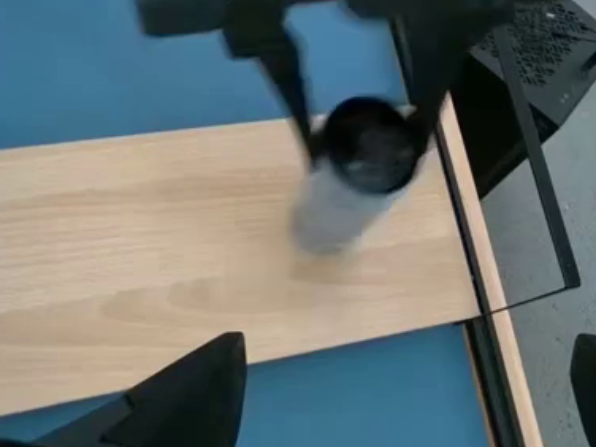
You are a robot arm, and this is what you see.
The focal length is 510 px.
Is the can near [336, 189] or the shelf board near [140, 268] nearer my end effector?
1. the shelf board
2. the can
2
